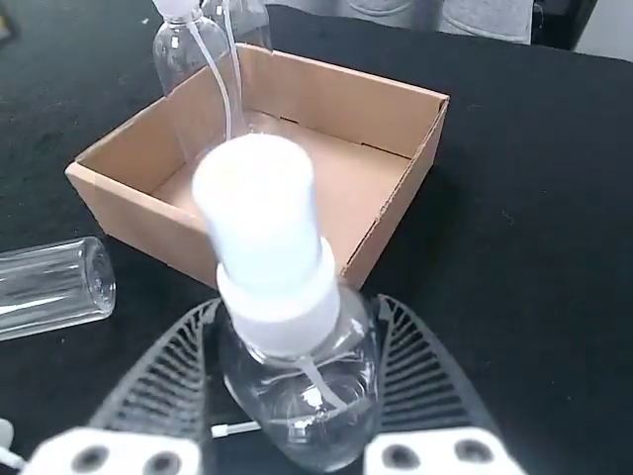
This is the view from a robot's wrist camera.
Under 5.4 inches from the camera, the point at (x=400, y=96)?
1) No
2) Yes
1)
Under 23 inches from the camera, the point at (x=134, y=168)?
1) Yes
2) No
1)
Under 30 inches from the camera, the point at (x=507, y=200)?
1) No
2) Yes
2)
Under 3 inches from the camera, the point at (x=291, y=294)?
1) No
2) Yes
1)
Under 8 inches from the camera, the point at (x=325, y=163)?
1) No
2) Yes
1)
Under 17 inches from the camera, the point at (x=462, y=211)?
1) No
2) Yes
2)
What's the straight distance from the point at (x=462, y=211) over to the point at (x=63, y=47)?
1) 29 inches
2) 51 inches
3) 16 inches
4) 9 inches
3)
